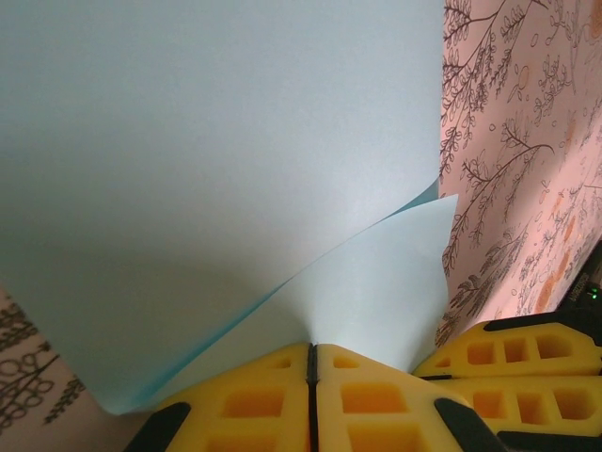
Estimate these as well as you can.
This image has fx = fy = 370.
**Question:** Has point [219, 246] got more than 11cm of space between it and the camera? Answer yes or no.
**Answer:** no

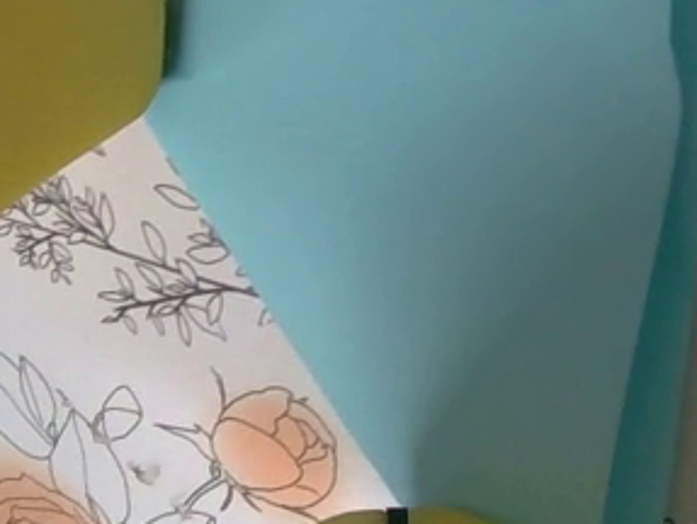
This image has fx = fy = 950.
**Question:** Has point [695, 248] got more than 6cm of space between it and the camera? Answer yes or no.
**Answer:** yes

